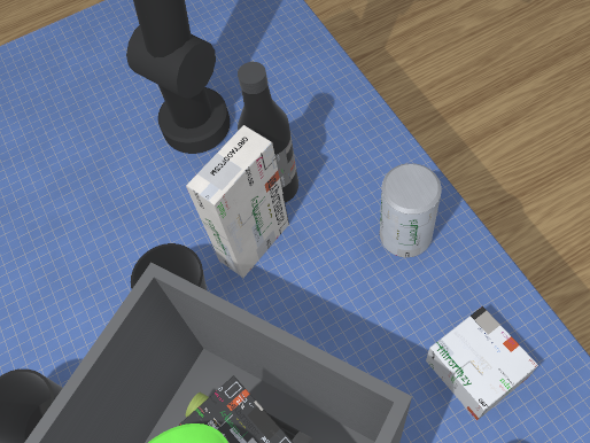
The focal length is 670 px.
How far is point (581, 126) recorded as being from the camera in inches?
73.78

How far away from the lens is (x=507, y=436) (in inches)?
28.70

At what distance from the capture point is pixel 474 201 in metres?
1.795

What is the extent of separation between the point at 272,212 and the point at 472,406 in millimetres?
313

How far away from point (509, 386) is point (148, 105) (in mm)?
625

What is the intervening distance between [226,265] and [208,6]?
45.8cm

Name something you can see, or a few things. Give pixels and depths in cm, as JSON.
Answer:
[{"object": "box", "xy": [241, 200], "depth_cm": 72.1}, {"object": "can", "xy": [409, 209], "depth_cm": 73.1}]

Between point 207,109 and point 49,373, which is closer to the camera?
point 49,373

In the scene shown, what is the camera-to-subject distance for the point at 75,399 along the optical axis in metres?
0.576

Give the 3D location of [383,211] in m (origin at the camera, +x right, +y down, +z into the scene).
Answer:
(0.102, -0.011, 0.769)

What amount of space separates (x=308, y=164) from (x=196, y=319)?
0.317 metres

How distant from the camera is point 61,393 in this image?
1.868 ft

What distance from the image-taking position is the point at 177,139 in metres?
0.912

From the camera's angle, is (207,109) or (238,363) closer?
(238,363)

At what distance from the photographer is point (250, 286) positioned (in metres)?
0.838

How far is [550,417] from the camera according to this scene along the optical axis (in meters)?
0.734

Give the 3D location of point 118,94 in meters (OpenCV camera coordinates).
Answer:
(-0.262, -0.189, 1.000)
